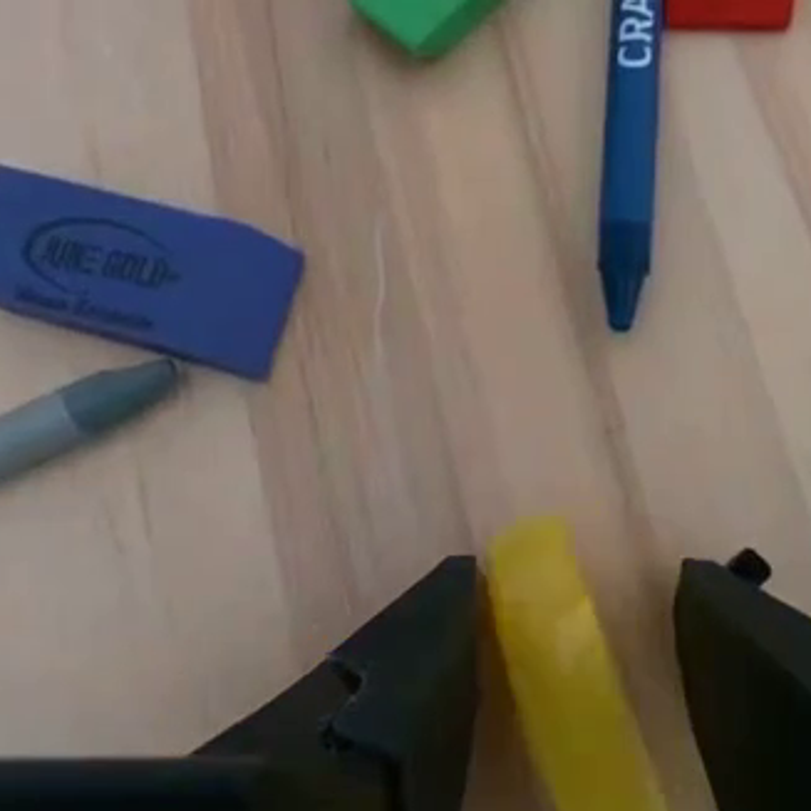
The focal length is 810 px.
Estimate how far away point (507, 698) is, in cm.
10.9
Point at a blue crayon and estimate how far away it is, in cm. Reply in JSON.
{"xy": [641, 50], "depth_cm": 12.1}
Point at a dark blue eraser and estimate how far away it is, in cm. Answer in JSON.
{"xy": [159, 276], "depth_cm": 11.8}
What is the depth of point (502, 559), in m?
0.107
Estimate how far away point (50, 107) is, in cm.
13.1
